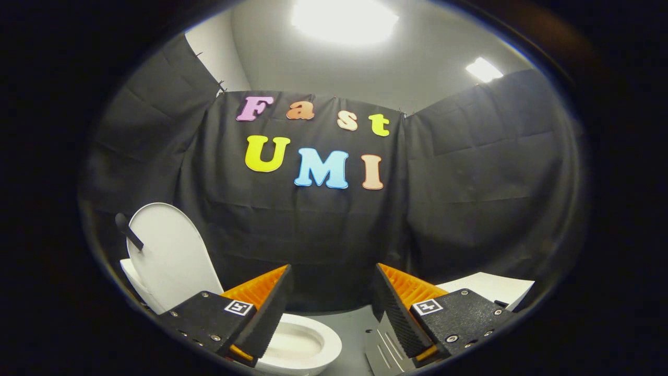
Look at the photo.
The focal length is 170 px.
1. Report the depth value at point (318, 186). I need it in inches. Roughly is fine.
44
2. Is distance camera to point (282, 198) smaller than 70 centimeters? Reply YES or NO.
NO
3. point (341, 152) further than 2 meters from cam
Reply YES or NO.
NO
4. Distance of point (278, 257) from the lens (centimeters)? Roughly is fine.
96
